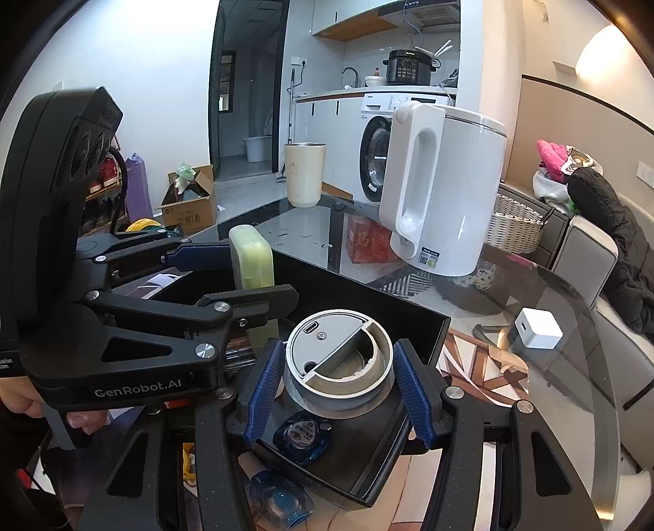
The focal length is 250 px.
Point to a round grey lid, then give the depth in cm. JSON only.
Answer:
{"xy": [339, 364], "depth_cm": 11.1}

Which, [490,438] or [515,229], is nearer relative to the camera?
[490,438]

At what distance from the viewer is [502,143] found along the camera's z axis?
0.226m

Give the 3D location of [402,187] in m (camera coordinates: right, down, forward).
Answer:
(0.067, -0.102, 0.248)

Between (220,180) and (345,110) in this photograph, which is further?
(220,180)

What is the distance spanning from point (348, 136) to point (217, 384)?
1817mm

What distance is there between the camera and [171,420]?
0.060m

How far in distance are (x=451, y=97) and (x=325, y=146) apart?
88.6 centimetres

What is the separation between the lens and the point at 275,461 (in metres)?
0.089

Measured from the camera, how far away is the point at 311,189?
47.3 cm

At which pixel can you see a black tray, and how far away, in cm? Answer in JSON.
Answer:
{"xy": [417, 323], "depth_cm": 15.6}

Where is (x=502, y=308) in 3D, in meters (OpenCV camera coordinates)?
(0.211, 0.033, 0.274)

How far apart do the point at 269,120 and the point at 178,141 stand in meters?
2.454

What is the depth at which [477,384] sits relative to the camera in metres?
0.183

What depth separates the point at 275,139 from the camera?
85.56 inches

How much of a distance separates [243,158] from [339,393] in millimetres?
4073

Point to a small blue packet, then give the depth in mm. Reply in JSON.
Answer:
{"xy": [305, 437], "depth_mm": 127}

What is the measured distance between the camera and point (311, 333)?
0.117m

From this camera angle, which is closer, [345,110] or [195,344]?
[195,344]

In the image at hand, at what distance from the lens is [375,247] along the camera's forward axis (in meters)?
0.375
